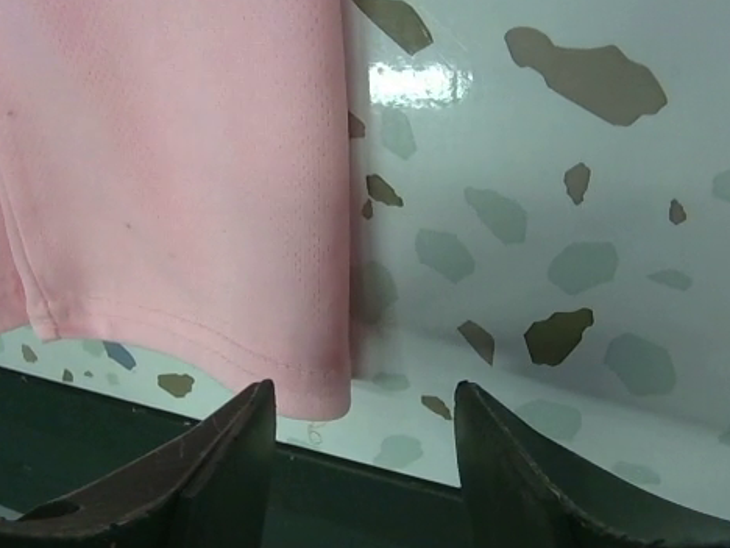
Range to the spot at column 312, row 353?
6.4 inches
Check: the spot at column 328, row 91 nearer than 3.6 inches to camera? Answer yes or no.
no
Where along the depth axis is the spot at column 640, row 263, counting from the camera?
5.1 inches
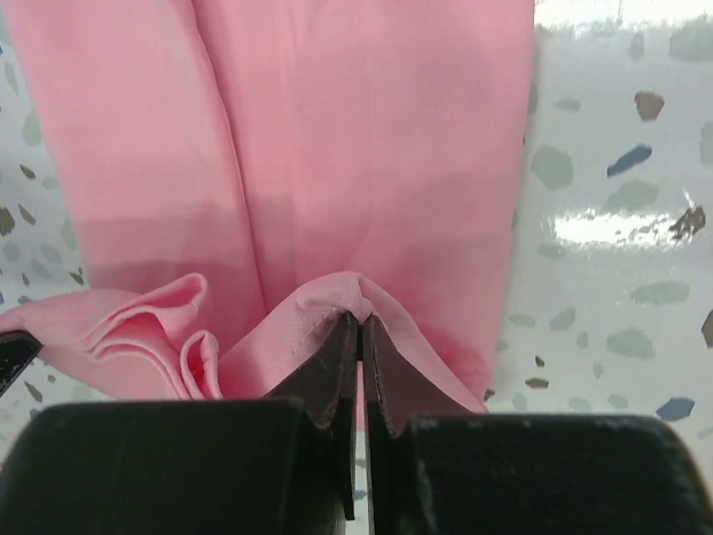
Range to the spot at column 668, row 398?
7.8 inches
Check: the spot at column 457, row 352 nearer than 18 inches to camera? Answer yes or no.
yes
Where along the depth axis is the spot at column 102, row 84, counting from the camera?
8.3 inches
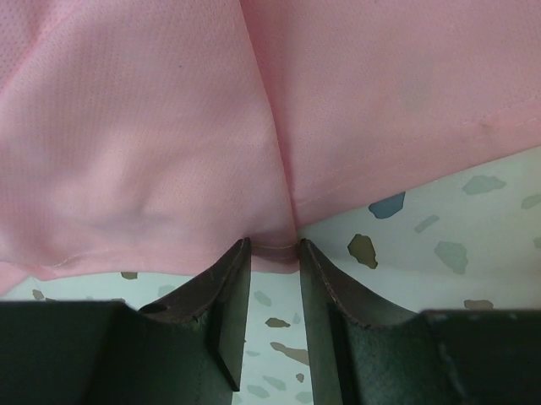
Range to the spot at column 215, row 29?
3.6 inches
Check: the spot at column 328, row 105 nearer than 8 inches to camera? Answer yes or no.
yes
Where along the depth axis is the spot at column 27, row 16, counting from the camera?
3.7 inches
